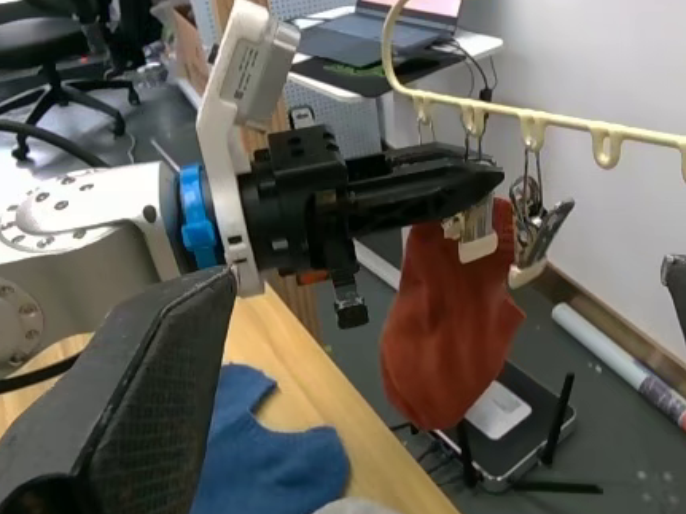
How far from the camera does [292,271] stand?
26.5cm

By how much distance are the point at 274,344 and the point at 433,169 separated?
0.32m

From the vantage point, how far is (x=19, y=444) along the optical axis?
0.07m

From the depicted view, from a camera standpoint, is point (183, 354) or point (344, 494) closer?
point (183, 354)

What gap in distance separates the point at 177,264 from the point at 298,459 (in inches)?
8.89

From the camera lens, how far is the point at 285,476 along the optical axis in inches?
16.66

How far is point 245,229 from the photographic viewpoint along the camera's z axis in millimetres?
248

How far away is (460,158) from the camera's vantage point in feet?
0.87

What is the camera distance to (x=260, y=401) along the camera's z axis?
0.48 m

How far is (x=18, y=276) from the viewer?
228 mm

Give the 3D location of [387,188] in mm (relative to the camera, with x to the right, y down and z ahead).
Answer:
(19, -28, 256)

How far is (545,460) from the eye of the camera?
41.49 inches

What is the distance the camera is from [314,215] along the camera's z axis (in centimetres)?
24.9

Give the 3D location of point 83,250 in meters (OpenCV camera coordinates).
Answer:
(-0.092, -0.003, 0.232)

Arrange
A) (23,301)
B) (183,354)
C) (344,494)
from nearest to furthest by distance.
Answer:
1. (183,354)
2. (23,301)
3. (344,494)

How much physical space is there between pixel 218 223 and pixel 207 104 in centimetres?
4.6

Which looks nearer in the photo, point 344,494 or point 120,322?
point 120,322

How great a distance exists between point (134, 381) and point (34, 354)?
0.20 metres

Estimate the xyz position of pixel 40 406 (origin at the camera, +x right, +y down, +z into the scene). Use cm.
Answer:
(-3.2, 1.6, 7.0)

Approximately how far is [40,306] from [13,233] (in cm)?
2.8

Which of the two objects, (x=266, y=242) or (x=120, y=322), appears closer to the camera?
(x=120, y=322)

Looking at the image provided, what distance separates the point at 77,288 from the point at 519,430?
3.198ft

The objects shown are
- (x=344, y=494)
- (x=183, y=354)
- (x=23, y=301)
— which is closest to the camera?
(x=183, y=354)
